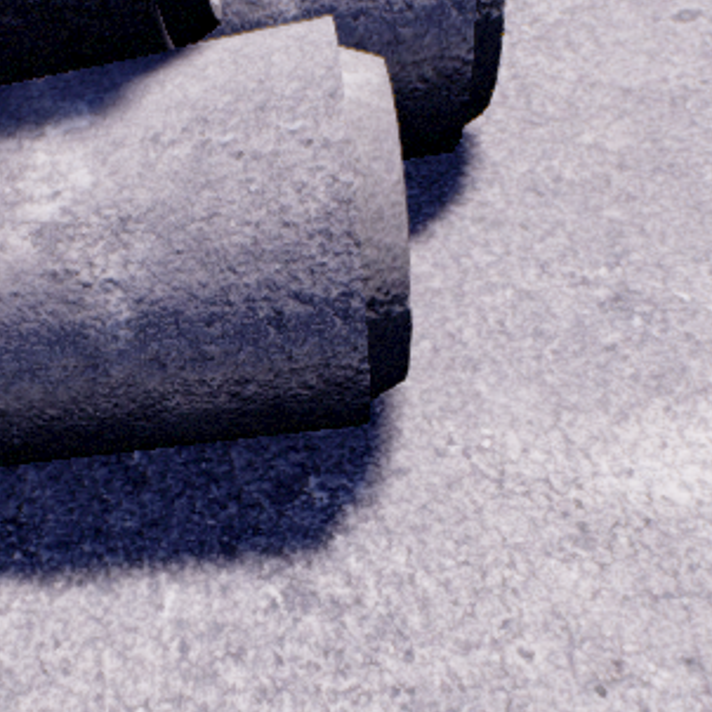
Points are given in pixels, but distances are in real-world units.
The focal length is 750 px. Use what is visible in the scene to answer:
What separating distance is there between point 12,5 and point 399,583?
5.45ft

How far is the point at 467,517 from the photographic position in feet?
6.89

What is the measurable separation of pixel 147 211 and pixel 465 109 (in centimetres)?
146

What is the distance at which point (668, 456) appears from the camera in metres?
2.21

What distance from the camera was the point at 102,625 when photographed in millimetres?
1898

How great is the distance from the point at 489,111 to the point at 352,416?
5.76ft

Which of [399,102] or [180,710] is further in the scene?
[399,102]

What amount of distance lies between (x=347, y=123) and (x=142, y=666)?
1.40 meters

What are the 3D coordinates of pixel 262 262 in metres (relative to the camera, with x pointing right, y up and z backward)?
(-0.21, 0.19, -1.70)

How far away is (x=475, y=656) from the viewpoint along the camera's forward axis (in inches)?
72.5

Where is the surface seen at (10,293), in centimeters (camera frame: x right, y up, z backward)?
(-80, 14, -167)

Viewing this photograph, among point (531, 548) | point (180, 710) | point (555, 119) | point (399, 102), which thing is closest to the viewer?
point (180, 710)

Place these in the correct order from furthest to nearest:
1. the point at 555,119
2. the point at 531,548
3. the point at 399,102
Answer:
1. the point at 555,119
2. the point at 399,102
3. the point at 531,548

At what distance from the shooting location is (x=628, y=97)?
3.28 metres

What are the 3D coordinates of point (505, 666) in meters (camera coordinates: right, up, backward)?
(0.35, -0.76, -1.82)

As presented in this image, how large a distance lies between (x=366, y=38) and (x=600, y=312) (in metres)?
1.11

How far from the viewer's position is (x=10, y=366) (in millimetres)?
1725

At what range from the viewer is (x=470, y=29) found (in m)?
2.61

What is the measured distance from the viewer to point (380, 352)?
1.92 m

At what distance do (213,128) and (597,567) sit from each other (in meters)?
1.41

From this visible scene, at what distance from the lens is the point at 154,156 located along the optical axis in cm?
171

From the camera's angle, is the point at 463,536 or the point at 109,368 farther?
the point at 463,536

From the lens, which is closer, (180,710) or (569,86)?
(180,710)
